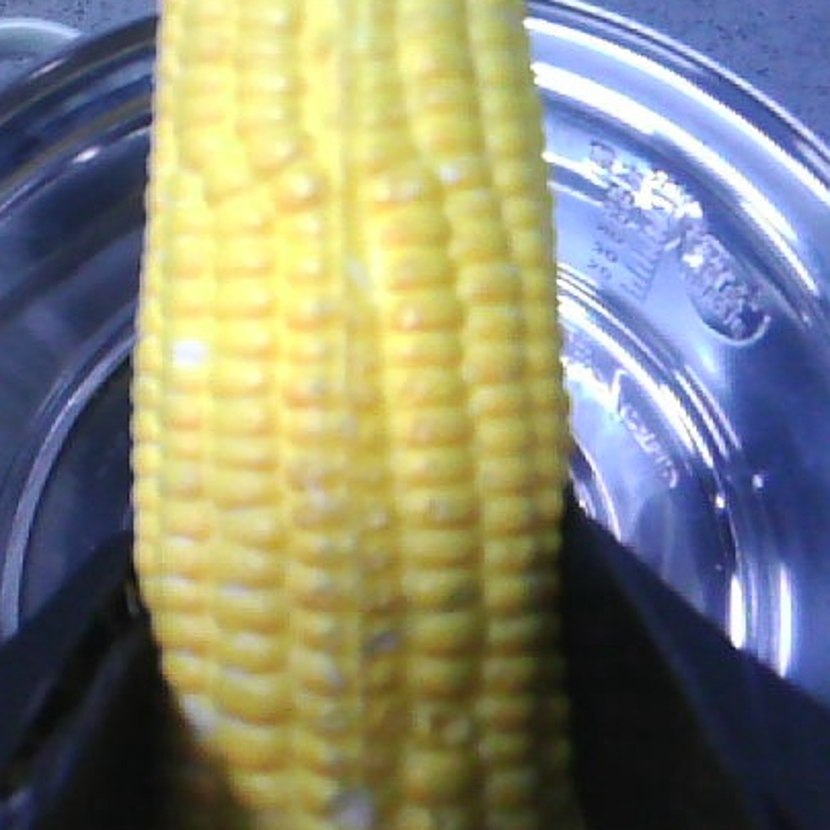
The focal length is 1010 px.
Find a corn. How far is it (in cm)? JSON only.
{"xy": [342, 370], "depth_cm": 9.1}
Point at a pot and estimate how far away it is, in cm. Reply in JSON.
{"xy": [752, 473], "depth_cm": 22.3}
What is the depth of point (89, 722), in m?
0.076
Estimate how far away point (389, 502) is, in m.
0.091
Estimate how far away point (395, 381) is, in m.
0.092
